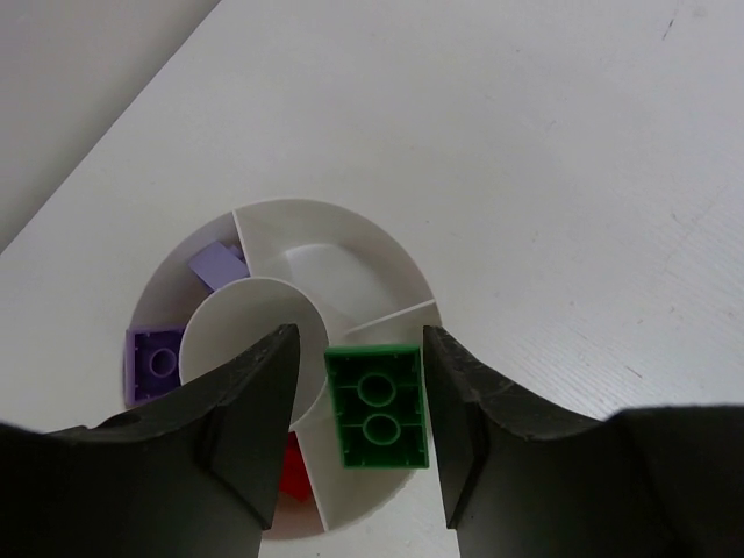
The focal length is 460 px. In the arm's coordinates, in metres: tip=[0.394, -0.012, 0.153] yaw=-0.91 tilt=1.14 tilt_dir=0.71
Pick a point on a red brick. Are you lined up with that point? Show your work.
Red brick: at (297, 471)
Going straight down, the gripper lands at: (373, 349)
Gap right in the image ≈ -0.037 m
Gap up in the image ≈ -0.051 m
Image right, in the arm's axes = (cos(yaw), sin(yaw)) = (cos(-0.91), sin(-0.91)) = (0.614, -0.790)
Image up, in the arm's axes = (-sin(yaw), cos(yaw)) = (0.790, 0.614)
Move = gap right · image right + gap up · image up = -0.037 · (0.614, -0.790) + (-0.051) · (0.790, 0.614) = (-0.063, -0.002) m
New position = tip + move = (0.394, -0.012) + (-0.063, -0.002) = (0.331, -0.014) m
Distance to move = √((-0.063)² + (-0.002)²) = 0.063 m
Lined up (within 0.02 m)? 0.063 ≥ 0.02, so no
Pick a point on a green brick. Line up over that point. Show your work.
Green brick: at (374, 407)
Going straight down, the gripper lands at: (373, 349)
Gap right in the image ≈ 0.005 m
Gap up in the image ≈ -0.023 m
Image right, in the arm's axes = (cos(yaw), sin(yaw)) = (cos(-0.91), sin(-0.91)) = (0.614, -0.790)
Image up, in the arm's axes = (-sin(yaw), cos(yaw)) = (0.790, 0.614)
Move = gap right · image right + gap up · image up = 0.005 · (0.614, -0.790) + (-0.023) · (0.790, 0.614) = (-0.015, -0.018) m
New position = tip + move = (0.394, -0.012) + (-0.015, -0.018) = (0.379, -0.030) m
Distance to move = √((-0.015)² + (-0.018)²) = 0.023 m
Lined up before moving (within 0.02 m)? 0.023 ≥ 0.02, so no
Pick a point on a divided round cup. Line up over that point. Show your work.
Divided round cup: at (338, 265)
Going straight down, the gripper lands at: (373, 349)
Gap right in the image ≈ -0.030 m
Gap up in the image ≈ 0.060 m
Image right, in the arm's axes = (cos(yaw), sin(yaw)) = (cos(-0.91), sin(-0.91)) = (0.614, -0.790)
Image up, in the arm's axes = (-sin(yaw), cos(yaw)) = (0.790, 0.614)
Move = gap right · image right + gap up · image up = -0.030 · (0.614, -0.790) + 0.060 · (0.790, 0.614) = (0.029, 0.061) m
New position = tip + move = (0.394, -0.012) + (0.029, 0.061) = (0.423, 0.049) m
Distance to move = √(0.029² + 0.061²) = 0.068 m
Lined up before moving (within 0.02 m)? 0.068 ≥ 0.02, so no
